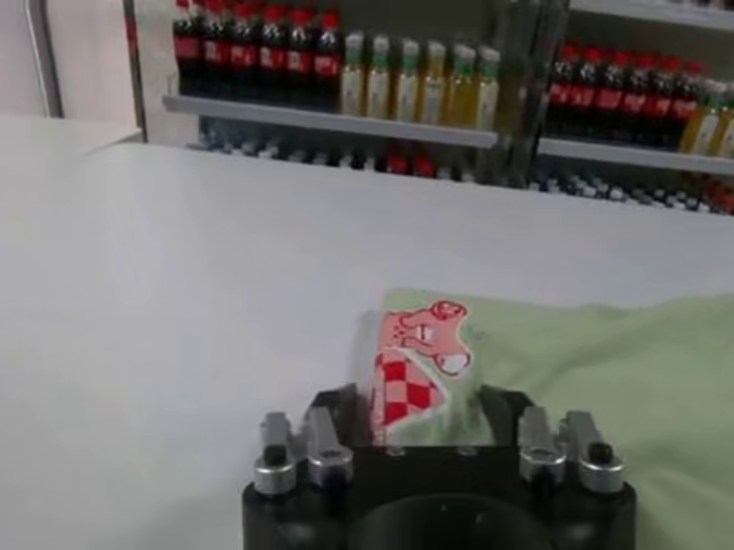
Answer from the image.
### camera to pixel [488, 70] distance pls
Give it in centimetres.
129.3 centimetres.

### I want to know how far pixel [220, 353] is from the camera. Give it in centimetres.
25.4 centimetres.

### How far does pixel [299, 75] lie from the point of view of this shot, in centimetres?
131.4 centimetres.

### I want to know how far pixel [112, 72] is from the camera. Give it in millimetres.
2017 millimetres.

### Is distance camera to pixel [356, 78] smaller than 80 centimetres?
No.

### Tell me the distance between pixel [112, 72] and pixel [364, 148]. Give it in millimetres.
1151 millimetres.

